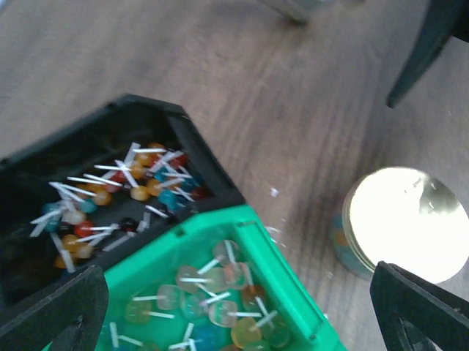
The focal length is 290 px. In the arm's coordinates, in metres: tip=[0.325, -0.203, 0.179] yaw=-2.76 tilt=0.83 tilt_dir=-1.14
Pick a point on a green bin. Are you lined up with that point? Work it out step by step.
Green bin: pixel (212, 300)
Where the gripper would land if it went straight down: (250, 290)
Error right in the image ≈ -0.032 m
Error up in the image ≈ -0.007 m
Image right, in the arm's axes = (cos(yaw), sin(yaw)) = (cos(-2.76), sin(-2.76)) = (-0.928, -0.372)
Image up, in the arm's axes = (-sin(yaw), cos(yaw)) = (0.372, -0.928)
Move = error right × image right + error up × image up = -0.032 × (-0.928, -0.372) + (-0.007) × (0.372, -0.928) = (0.027, 0.018) m
Goal = tip + move = (0.325, -0.203) + (0.027, 0.018) = (0.352, -0.185) m
Length of the move = √(0.027² + 0.018²) = 0.032 m
Lined up (within 0.02 m)? 0.032 ≥ 0.02, so no
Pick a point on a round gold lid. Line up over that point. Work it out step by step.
Round gold lid: pixel (407, 223)
Where the gripper would land if it went straight down: (250, 290)
Error right in the image ≈ 0.111 m
Error up in the image ≈ 0.041 m
Image right, in the arm's axes = (cos(yaw), sin(yaw)) = (cos(-2.76), sin(-2.76)) = (-0.928, -0.372)
Image up, in the arm's axes = (-sin(yaw), cos(yaw)) = (0.372, -0.928)
Move = error right × image right + error up × image up = 0.111 × (-0.928, -0.372) + 0.041 × (0.372, -0.928) = (-0.088, -0.079) m
Goal = tip + move = (0.325, -0.203) + (-0.088, -0.079) = (0.237, -0.282) m
Length of the move = √((-0.088)² + (-0.079)²) = 0.118 m
Lined up already (within 0.02 m)? 0.118 ≥ 0.02, so no
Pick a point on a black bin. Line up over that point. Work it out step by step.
Black bin: pixel (110, 186)
Where the gripper would land if it went straight down: (250, 290)
Error right in the image ≈ -0.132 m
Error up in the image ≈ 0.094 m
Image right, in the arm's axes = (cos(yaw), sin(yaw)) = (cos(-2.76), sin(-2.76)) = (-0.928, -0.372)
Image up, in the arm's axes = (-sin(yaw), cos(yaw)) = (0.372, -0.928)
Move = error right × image right + error up × image up = -0.132 × (-0.928, -0.372) + 0.094 × (0.372, -0.928) = (0.157, -0.038) m
Goal = tip + move = (0.325, -0.203) + (0.157, -0.038) = (0.482, -0.241) m
Length of the move = √(0.157² + (-0.038)²) = 0.162 m
Lined up already (within 0.02 m)? 0.162 ≥ 0.02, so no
